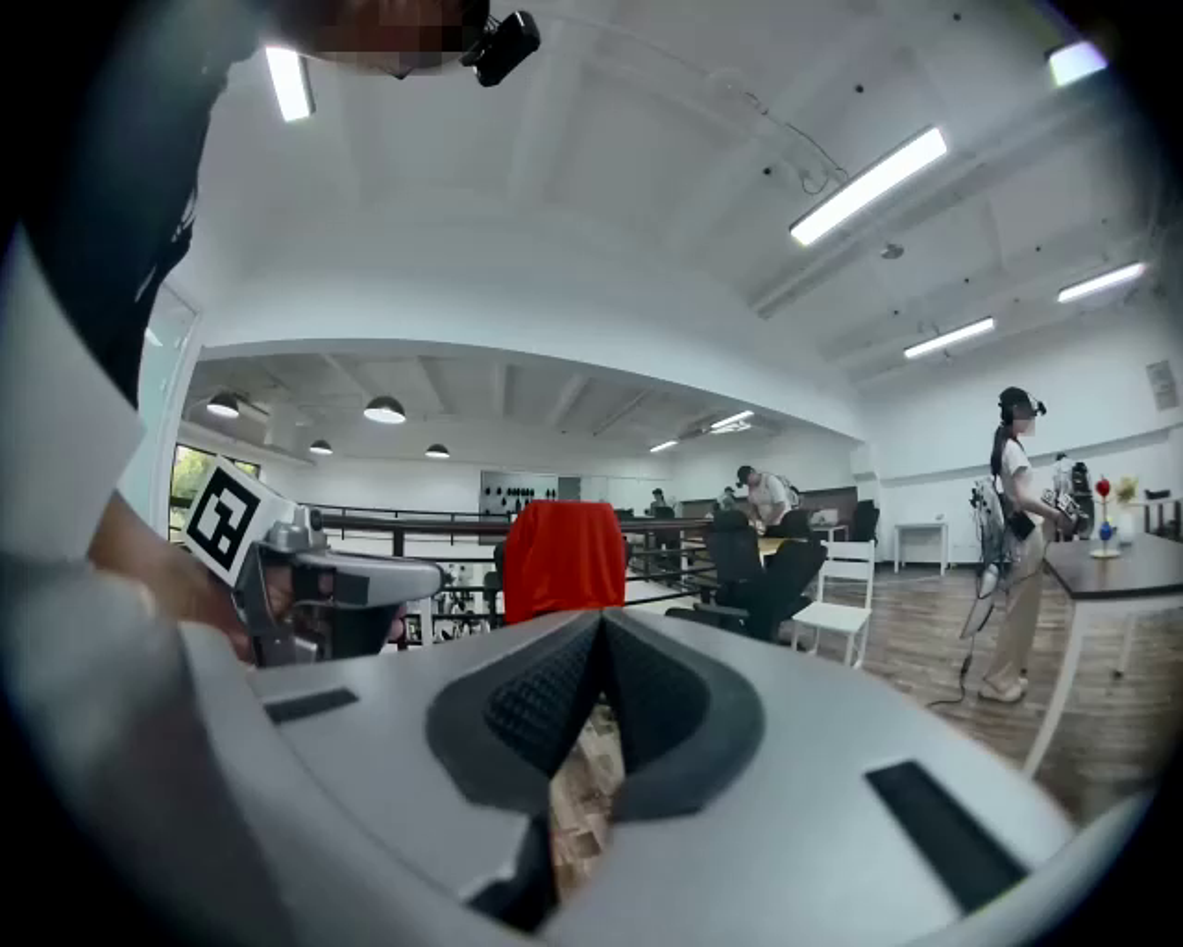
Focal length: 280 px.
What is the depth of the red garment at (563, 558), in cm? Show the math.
Actual span: about 41.7 cm
Edges: (504, 564), (624, 552)
Span in pixels = sqrt((624 - 504)^2 + (564 - 552)^2) = 121 px
Distance from the camera = focal length * actual span / span in pixels = 280 * 41.7 / 121 = 96.5 cm
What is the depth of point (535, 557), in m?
0.862
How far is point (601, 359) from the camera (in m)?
2.115
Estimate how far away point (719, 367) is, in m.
2.593
